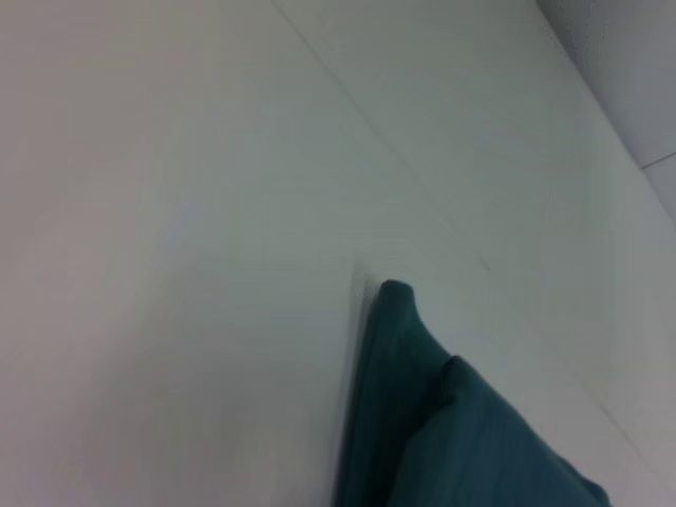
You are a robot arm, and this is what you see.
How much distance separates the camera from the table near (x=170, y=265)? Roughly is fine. It's about 7 in away.
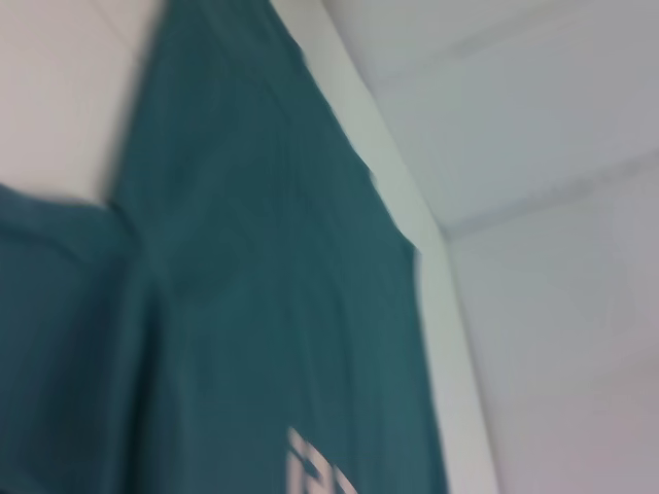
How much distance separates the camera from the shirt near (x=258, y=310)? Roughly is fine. It's about 16 in away.
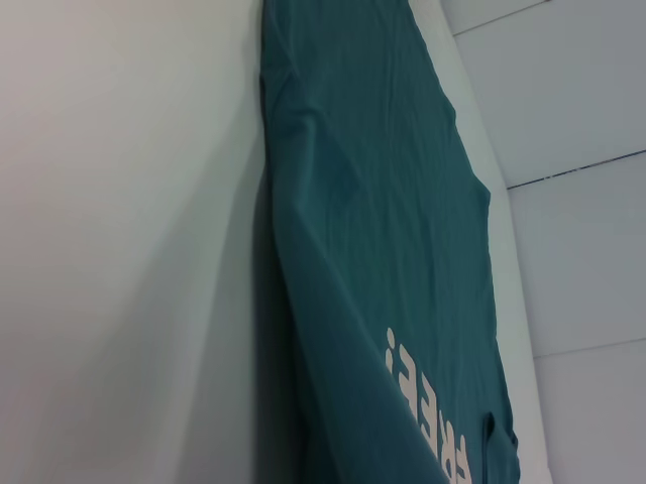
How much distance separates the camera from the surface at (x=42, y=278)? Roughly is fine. It's about 6 in away.
